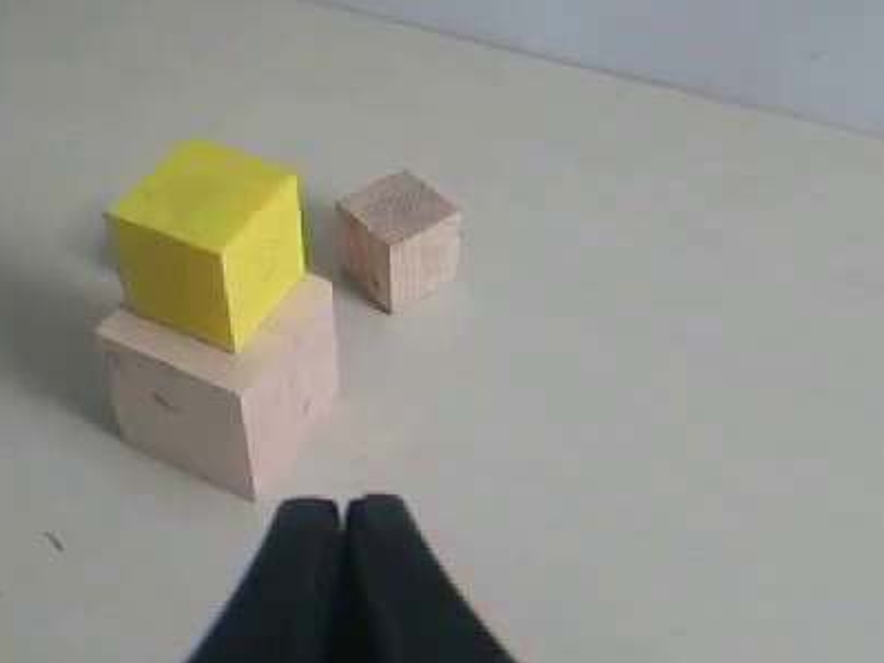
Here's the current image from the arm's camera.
narrower than 6 centimetres, the yellow cube at (207, 233)?
No.

Which is closer to the camera if you compare the yellow cube at (207, 233) and the small wood cube at (399, 222)?
yellow cube

